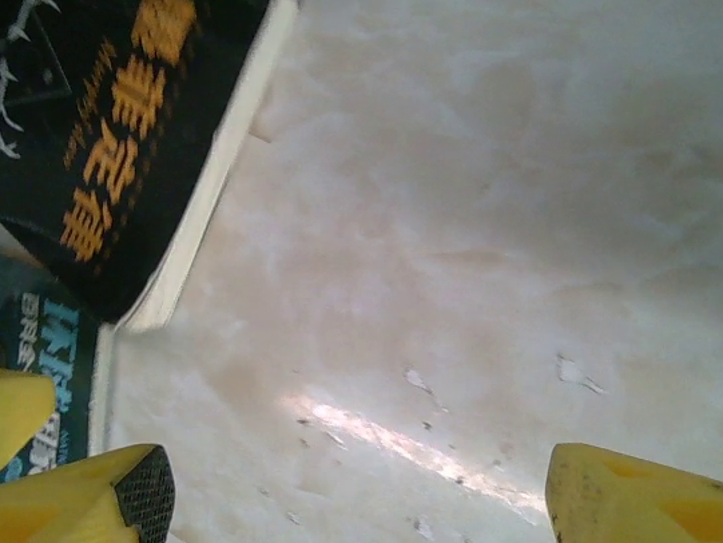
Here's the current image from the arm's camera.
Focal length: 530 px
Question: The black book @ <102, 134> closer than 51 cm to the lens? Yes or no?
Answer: Yes.

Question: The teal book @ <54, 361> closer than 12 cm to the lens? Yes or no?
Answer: No.

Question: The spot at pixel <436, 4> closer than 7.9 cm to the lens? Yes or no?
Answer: No.

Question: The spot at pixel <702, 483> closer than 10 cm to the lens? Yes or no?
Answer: Yes.

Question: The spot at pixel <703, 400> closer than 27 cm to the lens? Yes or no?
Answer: Yes.

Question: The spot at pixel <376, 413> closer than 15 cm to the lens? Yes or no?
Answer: No.

